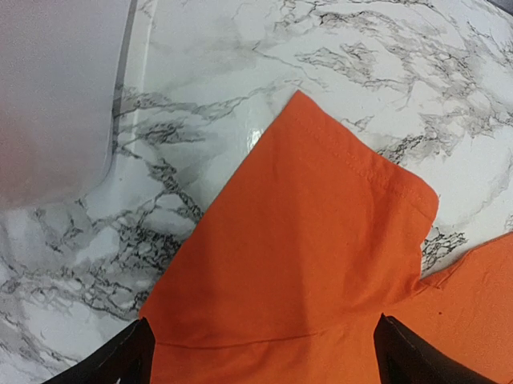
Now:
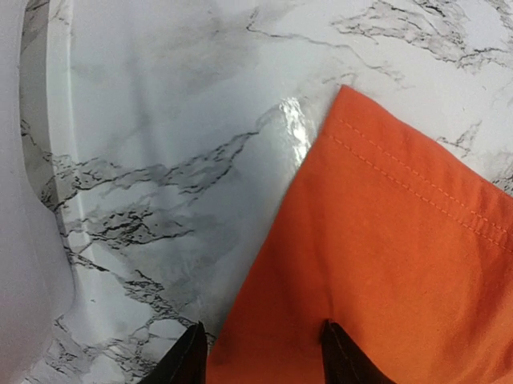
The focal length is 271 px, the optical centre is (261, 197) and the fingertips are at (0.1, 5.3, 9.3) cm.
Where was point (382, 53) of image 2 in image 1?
[318, 73]
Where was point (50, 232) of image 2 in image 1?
[108, 129]
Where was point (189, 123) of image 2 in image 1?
[215, 86]
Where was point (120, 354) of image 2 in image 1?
[125, 224]
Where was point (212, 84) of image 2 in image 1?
[230, 71]
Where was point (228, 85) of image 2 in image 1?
[237, 73]
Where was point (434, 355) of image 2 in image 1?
[346, 265]
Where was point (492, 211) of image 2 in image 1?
[379, 168]
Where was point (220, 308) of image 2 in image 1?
[209, 188]
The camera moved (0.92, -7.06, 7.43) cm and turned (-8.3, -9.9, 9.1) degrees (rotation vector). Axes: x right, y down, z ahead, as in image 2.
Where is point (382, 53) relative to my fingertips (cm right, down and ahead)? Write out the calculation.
Same point in image 1: (318, 73)
Lens distortion: large, but it has little effect on this depth
Without the rotation = (318, 73) rotated by (8.3, 9.9, -9.1) degrees = (349, 1)
Parallax in y = 1 − 53 = -52 px
Pixels from centre = 1 − 197 = -196 px
Depth = (focal length × move down − pixels from centre × move ahead) ÷ parallax = (271 × (-7.06) − (-196) × 7.43) ÷ (-52) = (-1913.26 − (-1456.28)) ÷ (-52) = -456.98 ÷ (-52) = 8.8 cm
Right of the camera ≈ 4.7 cm
Down from the camera ≈ -5.6 cm
From the fingertips = (right, down, depth) − fingertips = (4.7, -5.6, 8.8) − (0.1, 5.3, 9.3) = (4.6, -10.9, -0.5) cm
Would the fingertips close on that exact spot? no
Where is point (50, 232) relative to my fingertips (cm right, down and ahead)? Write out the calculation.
Same point in image 1: (108, 129)
Lens distortion: too large to triangulate
Estimated depth ≈ 9.3 cm
Right of the camera ≈ -9.2 cm
Down from the camera ≈ 1.5 cm
From the fingertips = (right, down, depth) − fingertips = (-9.2, 1.5, 9.3) − (0.1, 5.3, 9.3) = (-9.3, -3.8, 0.0) cm
Would the fingertips close on that exact spot? no
